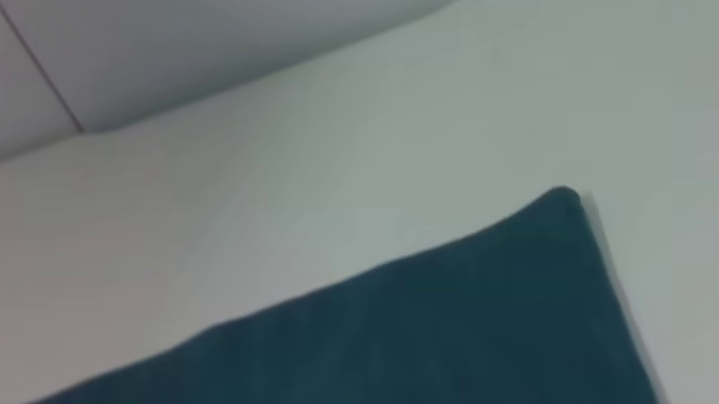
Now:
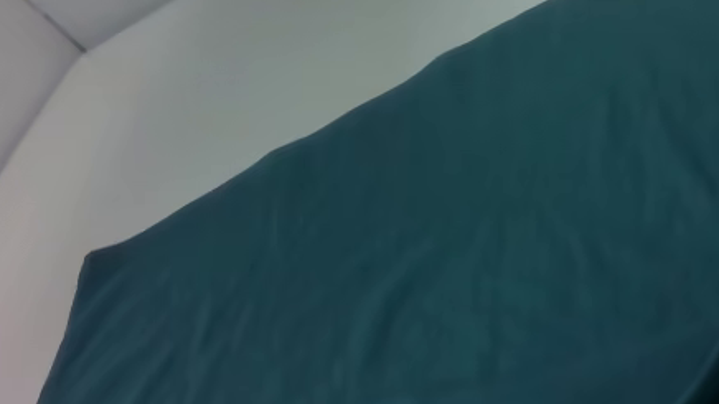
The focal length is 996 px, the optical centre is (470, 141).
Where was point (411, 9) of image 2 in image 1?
[182, 263]
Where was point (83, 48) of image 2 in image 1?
out of view
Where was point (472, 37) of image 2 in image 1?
[252, 309]
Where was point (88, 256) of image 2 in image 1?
out of view
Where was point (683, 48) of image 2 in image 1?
[496, 365]
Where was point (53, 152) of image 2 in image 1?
out of view
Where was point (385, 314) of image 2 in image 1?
out of view
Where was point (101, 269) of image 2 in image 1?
out of view
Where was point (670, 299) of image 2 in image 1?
out of view
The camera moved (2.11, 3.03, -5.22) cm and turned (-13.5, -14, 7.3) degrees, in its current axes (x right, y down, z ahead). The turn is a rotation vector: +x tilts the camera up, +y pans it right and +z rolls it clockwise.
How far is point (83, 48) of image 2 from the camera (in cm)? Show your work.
Same point in image 1: out of view, so can't triangulate
Depth ≈ 120.8 cm
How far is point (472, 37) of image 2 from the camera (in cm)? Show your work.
Same point in image 1: (252, 309)
Lens distortion: small
Without the rotation = (252, 309) rotated by (13.5, 14, -7.3) degrees = (508, 81)
Shift in y = 81 − 37 = 44 px
Pixels from centre = 81 − 141 = -60 px
Depth = (focal length × move down − pixels from centre × move ahead) ÷ shift = (996 × 3.03 − (-60) × (-5.22)) ÷ 44 = (3017.88 − 313.2) ÷ 44 = 2704.68 ÷ 44 = 61.5 cm
